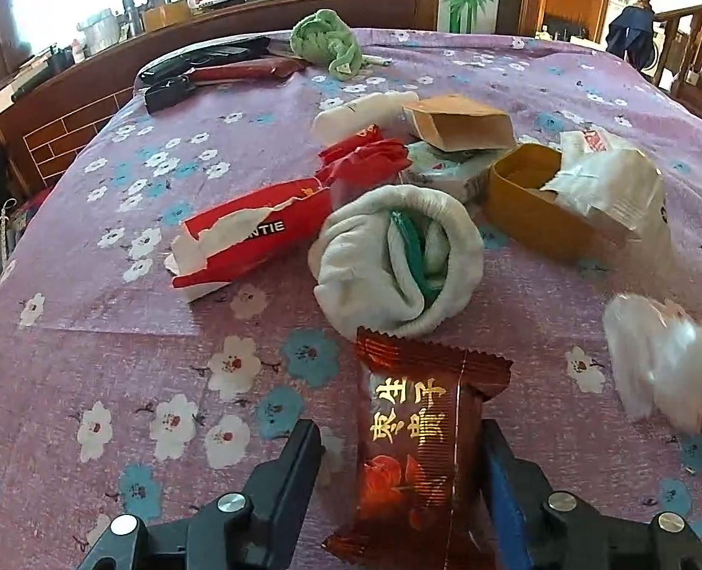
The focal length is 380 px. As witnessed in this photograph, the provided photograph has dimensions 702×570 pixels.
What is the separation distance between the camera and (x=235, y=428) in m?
0.130

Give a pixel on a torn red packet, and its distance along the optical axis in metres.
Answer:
[252,229], 0.148 metres

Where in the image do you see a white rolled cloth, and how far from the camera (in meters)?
[400, 253], 0.128 meters

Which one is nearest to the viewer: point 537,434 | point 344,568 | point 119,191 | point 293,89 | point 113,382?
point 344,568

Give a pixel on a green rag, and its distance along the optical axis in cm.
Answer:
(326, 43), 40.8 cm

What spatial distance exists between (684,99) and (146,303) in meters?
3.518

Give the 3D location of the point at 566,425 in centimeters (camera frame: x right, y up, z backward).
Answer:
(8.0, -5.1, -11.8)

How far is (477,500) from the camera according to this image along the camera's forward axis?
87 millimetres

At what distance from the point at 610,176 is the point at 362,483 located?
0.137 meters

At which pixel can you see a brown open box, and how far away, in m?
[542,210], 0.166 m

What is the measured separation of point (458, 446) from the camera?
8.9cm

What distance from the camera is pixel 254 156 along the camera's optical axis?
268mm

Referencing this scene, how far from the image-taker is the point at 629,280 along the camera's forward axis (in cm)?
16.5

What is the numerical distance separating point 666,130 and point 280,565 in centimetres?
53.4

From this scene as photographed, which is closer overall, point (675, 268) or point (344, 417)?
point (344, 417)

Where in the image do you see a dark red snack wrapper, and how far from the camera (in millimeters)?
(419,457), 89 millimeters

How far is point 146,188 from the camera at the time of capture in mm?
257

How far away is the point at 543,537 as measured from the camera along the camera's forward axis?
0.188ft

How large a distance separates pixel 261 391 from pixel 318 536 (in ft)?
0.194

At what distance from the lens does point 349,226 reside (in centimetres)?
13.5

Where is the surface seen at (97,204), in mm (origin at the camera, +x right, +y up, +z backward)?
(-207, 71, -255)

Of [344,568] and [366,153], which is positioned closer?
[344,568]

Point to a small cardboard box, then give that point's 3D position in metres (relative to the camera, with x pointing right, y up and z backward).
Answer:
(456, 123), at (0.054, 0.089, -0.189)
